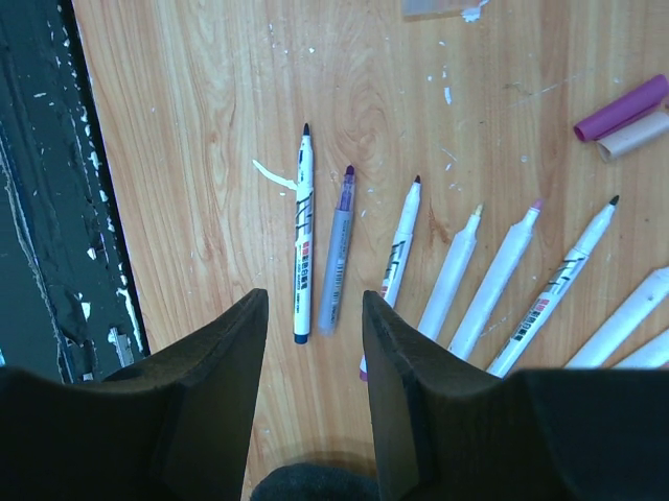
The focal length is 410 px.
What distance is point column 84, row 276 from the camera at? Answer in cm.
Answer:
28.3 cm
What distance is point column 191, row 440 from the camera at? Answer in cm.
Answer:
7.0 cm
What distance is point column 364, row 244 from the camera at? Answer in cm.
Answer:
24.7 cm
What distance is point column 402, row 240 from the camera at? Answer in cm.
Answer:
23.3 cm
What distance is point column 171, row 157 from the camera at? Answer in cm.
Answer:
25.1 cm
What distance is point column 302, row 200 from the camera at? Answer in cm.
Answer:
23.7 cm
